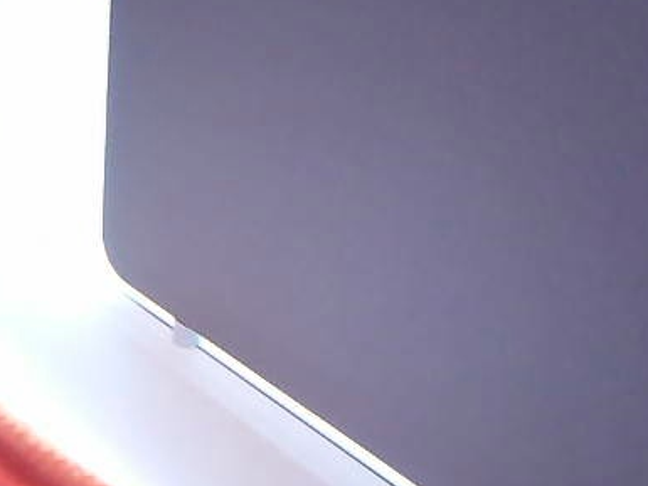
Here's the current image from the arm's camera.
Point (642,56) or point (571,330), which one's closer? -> Point (642,56)
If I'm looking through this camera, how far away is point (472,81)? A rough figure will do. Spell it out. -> Three hundred eighty millimetres
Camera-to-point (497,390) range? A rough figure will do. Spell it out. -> Four hundred sixteen millimetres
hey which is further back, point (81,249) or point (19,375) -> Point (81,249)
